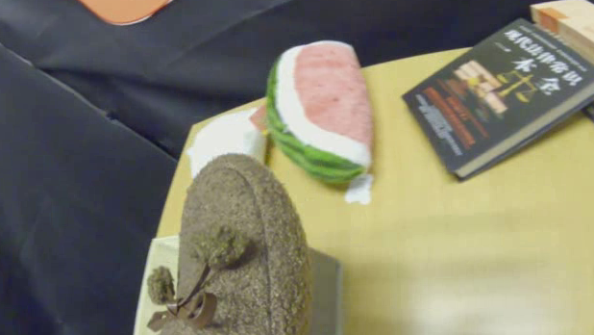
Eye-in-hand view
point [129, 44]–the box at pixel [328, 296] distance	837 millimeters.
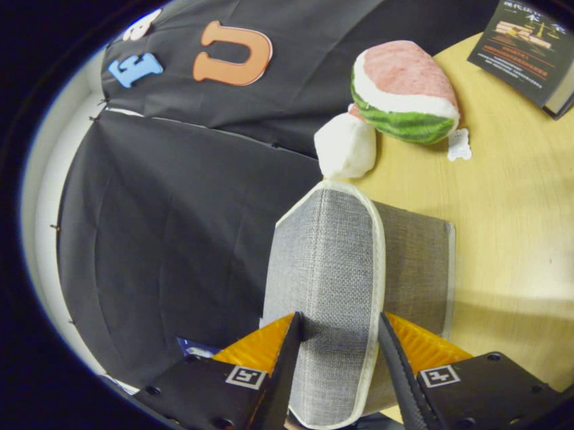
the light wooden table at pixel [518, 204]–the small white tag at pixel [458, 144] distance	140 millimeters.
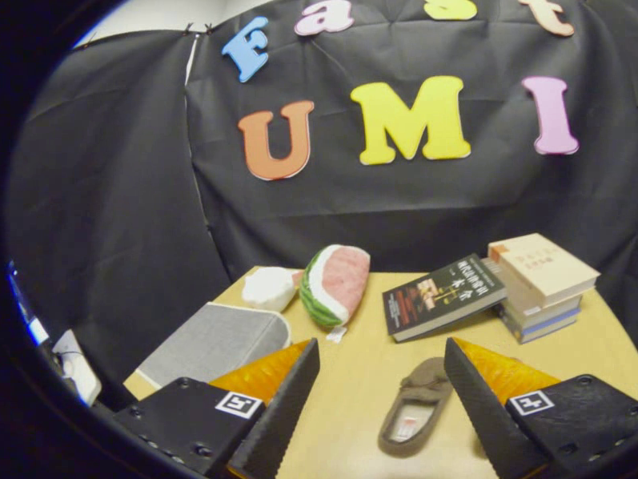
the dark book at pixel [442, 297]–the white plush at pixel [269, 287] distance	437 millimeters.
